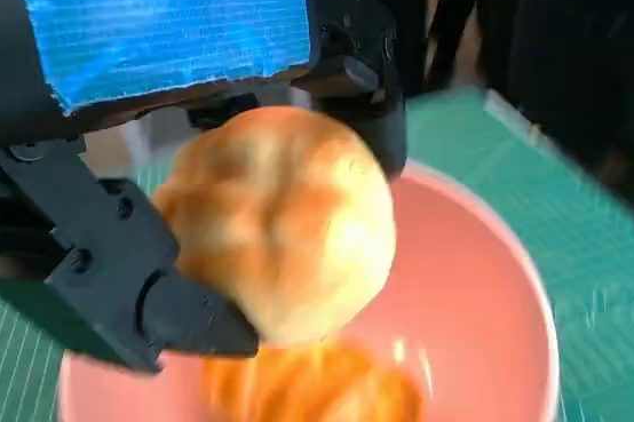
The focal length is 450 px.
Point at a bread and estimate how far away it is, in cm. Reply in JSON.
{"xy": [330, 382], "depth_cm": 20.0}
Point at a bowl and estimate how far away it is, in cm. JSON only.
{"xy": [460, 313], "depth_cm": 22.6}
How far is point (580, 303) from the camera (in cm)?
28.0
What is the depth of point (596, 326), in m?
0.27
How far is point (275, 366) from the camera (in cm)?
20.5
